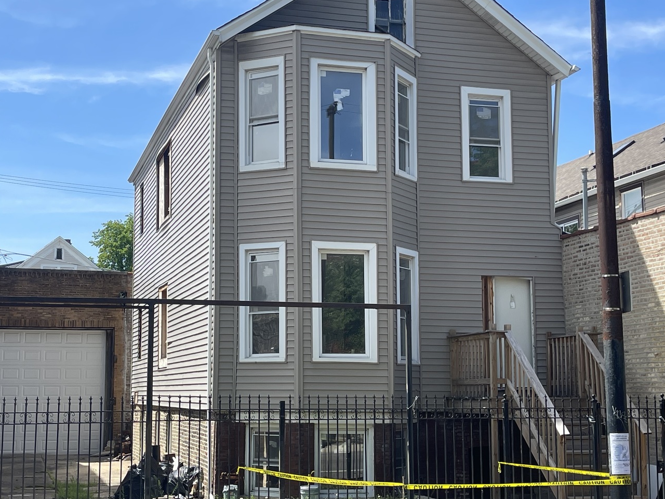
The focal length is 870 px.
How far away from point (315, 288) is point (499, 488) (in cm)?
464

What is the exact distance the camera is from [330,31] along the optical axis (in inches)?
620

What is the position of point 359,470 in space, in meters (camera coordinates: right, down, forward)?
(0.47, 3.82, 15.13)

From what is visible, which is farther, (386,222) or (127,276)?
(127,276)

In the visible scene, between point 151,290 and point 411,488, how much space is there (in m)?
13.9

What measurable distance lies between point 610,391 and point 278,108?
853cm

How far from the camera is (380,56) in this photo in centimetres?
1598

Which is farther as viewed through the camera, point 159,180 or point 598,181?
point 159,180

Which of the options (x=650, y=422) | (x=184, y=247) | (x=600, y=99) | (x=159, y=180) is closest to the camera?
(x=600, y=99)

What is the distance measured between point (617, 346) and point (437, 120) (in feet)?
28.2

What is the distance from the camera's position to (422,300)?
1658 cm

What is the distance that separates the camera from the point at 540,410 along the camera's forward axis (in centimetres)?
1401

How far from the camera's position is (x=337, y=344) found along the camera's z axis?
1541 centimetres

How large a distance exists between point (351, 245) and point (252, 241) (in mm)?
1781

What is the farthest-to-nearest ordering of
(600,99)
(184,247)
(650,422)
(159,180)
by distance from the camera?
1. (159,180)
2. (184,247)
3. (650,422)
4. (600,99)

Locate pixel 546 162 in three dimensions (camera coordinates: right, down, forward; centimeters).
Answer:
(435, -177, 1772)

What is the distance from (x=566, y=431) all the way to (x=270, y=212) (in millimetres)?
6270

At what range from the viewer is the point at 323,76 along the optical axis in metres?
15.9

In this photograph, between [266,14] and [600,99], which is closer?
[600,99]

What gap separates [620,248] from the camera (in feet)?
51.7

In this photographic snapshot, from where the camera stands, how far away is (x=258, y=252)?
1574cm

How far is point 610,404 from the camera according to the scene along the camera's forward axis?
9307 mm

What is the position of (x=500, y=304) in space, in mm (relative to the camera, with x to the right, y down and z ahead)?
(3288, 1076, 17136)
